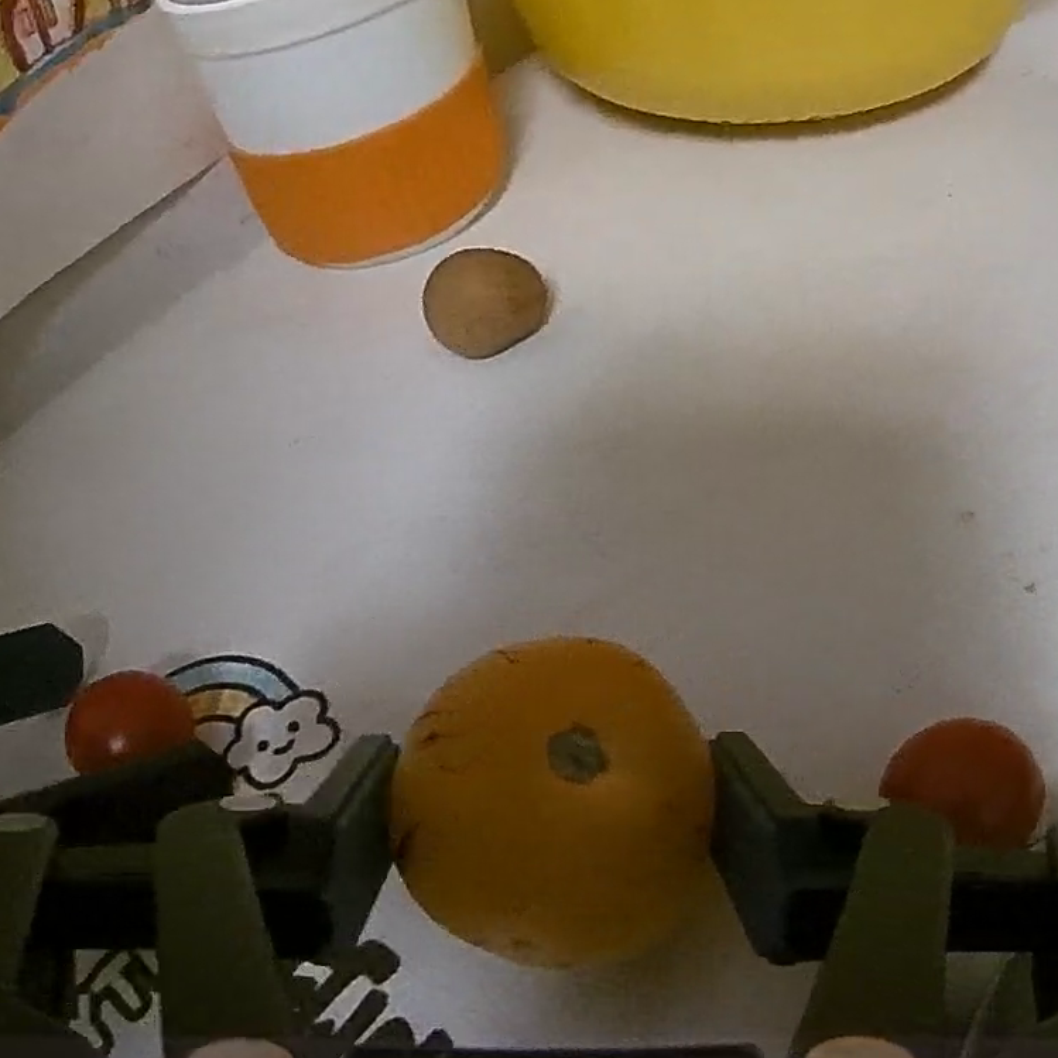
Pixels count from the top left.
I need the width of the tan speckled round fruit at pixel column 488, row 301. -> The tan speckled round fruit at pixel column 488, row 301 has a width of 2.9 cm.
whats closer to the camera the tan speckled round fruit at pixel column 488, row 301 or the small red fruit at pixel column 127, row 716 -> Between the tan speckled round fruit at pixel column 488, row 301 and the small red fruit at pixel column 127, row 716, the lens is nearest to the small red fruit.
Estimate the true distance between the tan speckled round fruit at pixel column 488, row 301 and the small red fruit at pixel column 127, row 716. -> The segment joining the tan speckled round fruit at pixel column 488, row 301 and the small red fruit at pixel column 127, row 716 has a length of 12.6 cm.
